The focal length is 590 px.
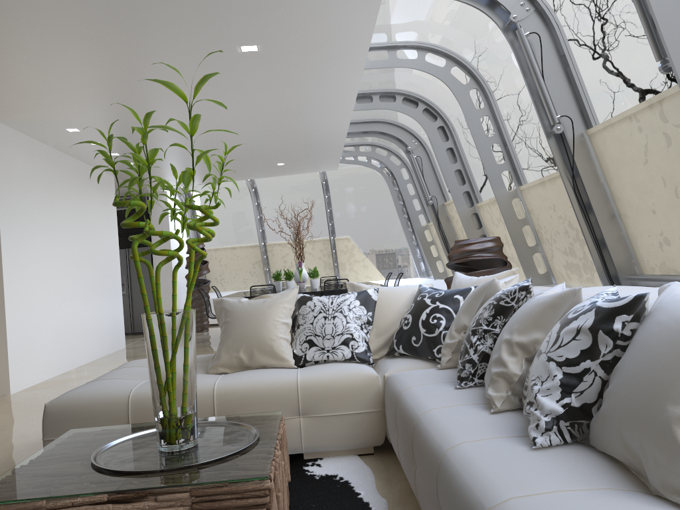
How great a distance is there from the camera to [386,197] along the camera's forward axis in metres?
12.2

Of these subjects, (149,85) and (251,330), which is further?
(149,85)

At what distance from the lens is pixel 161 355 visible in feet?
7.16

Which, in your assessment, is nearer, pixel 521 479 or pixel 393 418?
pixel 521 479

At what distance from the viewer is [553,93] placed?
4.32 meters

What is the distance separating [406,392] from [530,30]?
9.83 feet

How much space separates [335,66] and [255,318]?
278 cm

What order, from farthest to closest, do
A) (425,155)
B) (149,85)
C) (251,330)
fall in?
1. (425,155)
2. (149,85)
3. (251,330)

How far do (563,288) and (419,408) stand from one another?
799 millimetres

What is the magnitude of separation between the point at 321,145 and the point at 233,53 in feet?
12.8

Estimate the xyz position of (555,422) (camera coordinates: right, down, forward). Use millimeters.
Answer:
(633, 490, 1729)

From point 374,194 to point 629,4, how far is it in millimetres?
8856

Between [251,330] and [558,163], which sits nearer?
[251,330]

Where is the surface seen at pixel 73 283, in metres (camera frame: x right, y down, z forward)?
(-3.61, 0.39, 7.98)

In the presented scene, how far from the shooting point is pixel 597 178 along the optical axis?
4320 millimetres

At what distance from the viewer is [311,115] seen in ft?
23.1

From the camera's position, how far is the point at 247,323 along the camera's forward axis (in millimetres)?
3630

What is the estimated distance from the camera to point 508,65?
5.27 meters

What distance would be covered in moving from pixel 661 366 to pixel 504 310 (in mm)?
1173

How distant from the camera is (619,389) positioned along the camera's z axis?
5.08ft

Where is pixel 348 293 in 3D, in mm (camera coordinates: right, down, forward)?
(53, 250, 3782)

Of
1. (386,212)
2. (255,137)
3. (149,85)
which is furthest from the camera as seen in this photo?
(386,212)

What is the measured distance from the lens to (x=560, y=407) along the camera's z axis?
68.4 inches
